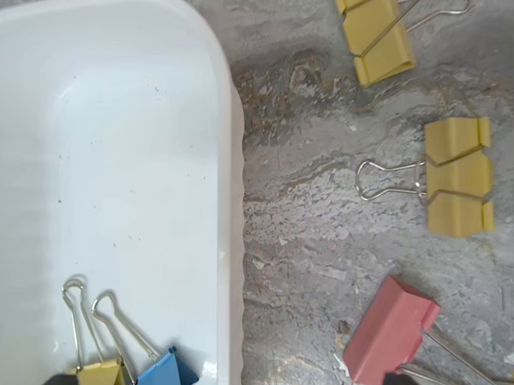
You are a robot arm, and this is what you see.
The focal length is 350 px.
The pink clip seen at <386, 342> — how long is it?
A) 5.2 centimeters B) 9.7 centimeters
Answer:
A
Quick one: depth of the pink clip seen at <386, 342>?
A) 131.0 centimeters B) 33.9 centimeters C) 66.6 centimeters D) 17.2 centimeters
Answer:
D
How far into the scene is the blue clip seen at <167, 378>, counting from the camera?
A) 31.1 centimeters B) 14.4 centimeters C) 9.8 centimeters D) 21.1 centimeters
Answer:
D
Tell me the distance between the blue clip seen at <167, 378> and the pink clip seen at <386, 342>.
A) 12.7 centimeters B) 7.6 centimeters C) 2.7 centimeters D) 4.5 centimeters
Answer:
A
